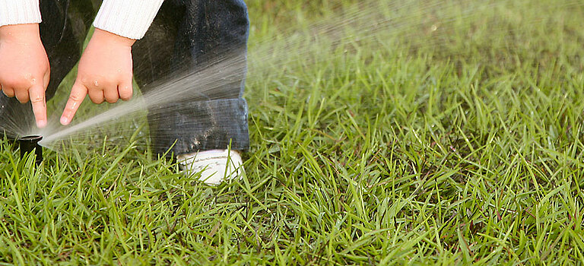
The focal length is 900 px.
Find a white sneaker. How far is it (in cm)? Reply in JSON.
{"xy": [213, 165], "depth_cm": 98.4}
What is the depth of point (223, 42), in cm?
100.7
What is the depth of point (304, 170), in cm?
96.5
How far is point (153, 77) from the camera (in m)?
1.035
